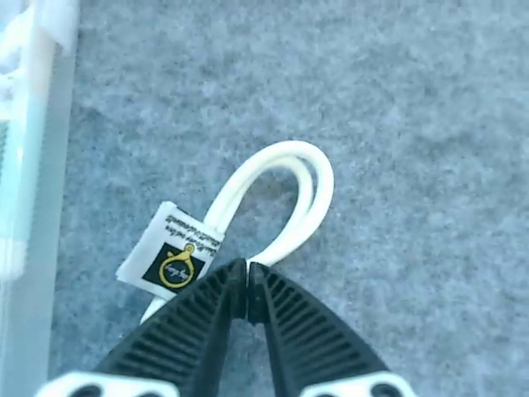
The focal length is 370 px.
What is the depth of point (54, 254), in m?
0.141
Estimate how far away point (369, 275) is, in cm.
13.1
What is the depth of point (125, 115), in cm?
15.5
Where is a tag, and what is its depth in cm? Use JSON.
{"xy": [173, 254], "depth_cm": 12.0}
